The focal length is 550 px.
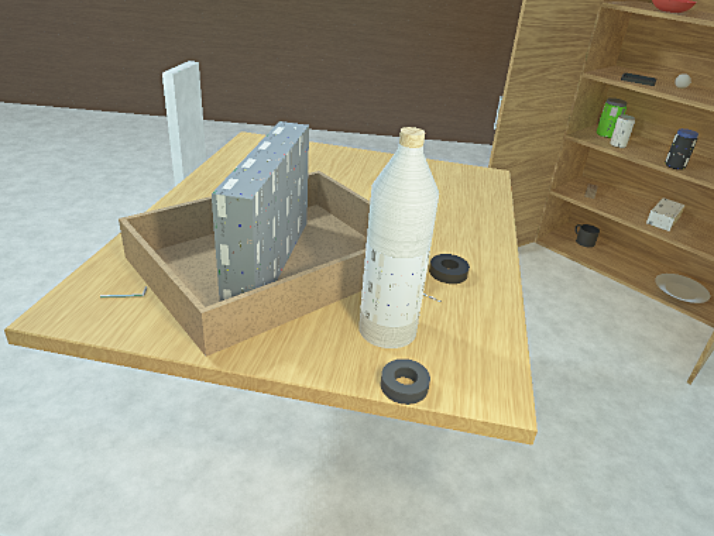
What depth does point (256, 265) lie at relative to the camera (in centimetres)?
77.6

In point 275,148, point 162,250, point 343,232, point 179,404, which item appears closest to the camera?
point 275,148

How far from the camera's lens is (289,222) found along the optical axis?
3.074 feet

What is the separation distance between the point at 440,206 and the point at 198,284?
559mm

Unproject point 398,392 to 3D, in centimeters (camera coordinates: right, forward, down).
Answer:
(5.3, 69.7, 15.8)

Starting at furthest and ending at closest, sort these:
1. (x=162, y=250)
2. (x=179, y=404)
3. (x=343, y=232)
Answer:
(x=179, y=404) → (x=343, y=232) → (x=162, y=250)

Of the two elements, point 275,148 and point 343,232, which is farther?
point 343,232

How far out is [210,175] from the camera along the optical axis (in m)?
1.241

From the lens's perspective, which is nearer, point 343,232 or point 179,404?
point 343,232

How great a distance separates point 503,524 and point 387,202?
1056 millimetres

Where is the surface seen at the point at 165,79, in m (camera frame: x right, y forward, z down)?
(-0.852, 2.441, -0.841)

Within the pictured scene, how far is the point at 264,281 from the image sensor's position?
83.4 centimetres

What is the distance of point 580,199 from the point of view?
93.53 inches

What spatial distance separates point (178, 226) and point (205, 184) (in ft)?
0.852

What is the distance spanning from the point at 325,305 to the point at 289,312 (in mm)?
67

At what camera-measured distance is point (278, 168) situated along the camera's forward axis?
814mm

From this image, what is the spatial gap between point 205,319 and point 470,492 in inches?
39.98

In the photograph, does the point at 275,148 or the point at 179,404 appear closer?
the point at 275,148

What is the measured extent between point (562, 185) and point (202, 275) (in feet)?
6.668

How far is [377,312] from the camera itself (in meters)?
0.764

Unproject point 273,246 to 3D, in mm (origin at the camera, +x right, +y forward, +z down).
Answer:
(-130, 851, -34)

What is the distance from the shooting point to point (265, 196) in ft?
2.531

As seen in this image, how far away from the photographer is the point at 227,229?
74.3cm
